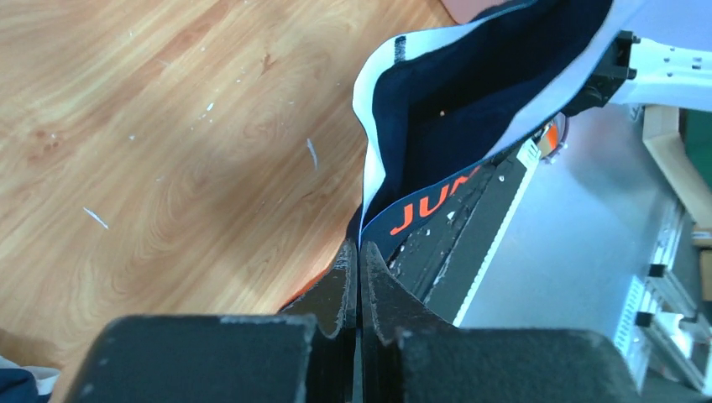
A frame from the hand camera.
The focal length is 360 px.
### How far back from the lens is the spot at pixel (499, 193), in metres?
0.511 metres

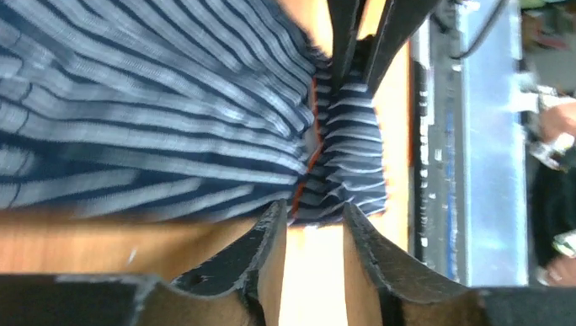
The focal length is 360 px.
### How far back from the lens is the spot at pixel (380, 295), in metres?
0.063 metres

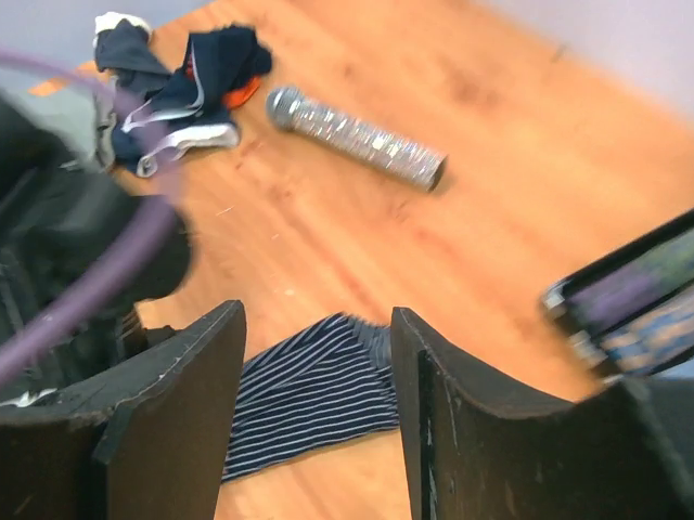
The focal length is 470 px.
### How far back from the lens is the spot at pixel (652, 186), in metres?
0.508 metres

